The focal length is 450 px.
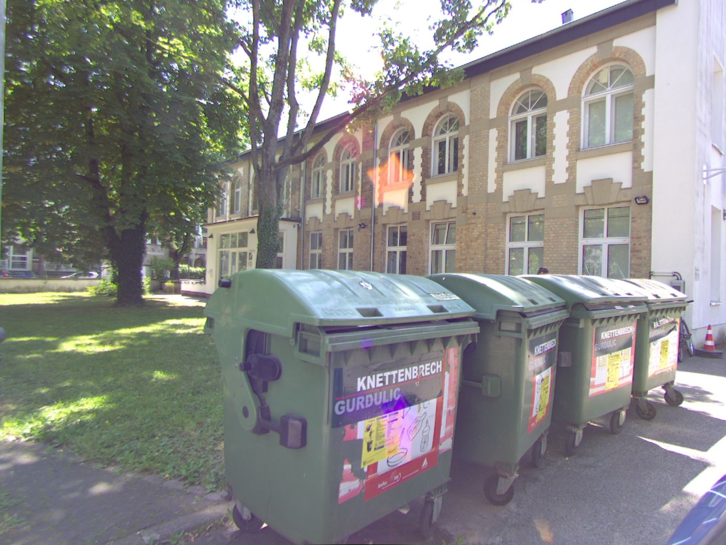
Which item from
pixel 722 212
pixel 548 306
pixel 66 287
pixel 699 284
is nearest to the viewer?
pixel 548 306

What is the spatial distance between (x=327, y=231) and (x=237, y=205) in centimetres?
974

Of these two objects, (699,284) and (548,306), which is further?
(699,284)

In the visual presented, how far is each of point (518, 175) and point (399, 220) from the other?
15.1ft

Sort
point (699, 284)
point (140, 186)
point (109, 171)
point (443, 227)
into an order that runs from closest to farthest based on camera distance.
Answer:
point (699, 284) → point (140, 186) → point (443, 227) → point (109, 171)

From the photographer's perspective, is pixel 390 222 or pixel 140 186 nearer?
pixel 140 186

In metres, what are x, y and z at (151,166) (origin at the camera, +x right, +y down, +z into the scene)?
(-6.43, -3.09, 13.61)

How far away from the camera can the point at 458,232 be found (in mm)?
14173

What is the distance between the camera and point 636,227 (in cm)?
1049

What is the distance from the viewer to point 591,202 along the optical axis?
1150 centimetres

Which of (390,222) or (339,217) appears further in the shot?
(339,217)

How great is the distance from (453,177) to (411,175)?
183cm

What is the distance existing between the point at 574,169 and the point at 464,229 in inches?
142

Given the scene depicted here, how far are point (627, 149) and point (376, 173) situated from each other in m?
8.60

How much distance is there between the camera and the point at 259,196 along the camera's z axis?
12.9m

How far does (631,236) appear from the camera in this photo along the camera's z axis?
1084 cm

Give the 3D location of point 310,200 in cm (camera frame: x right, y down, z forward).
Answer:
(-236, -312, 2022)

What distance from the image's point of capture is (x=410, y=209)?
618 inches

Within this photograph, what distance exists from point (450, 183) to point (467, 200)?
0.95 metres

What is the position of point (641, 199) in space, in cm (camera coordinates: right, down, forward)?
(628, -159, 1017)

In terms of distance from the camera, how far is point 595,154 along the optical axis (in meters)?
11.2

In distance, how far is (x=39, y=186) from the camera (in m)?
14.9

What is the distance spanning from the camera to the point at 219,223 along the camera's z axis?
2215cm
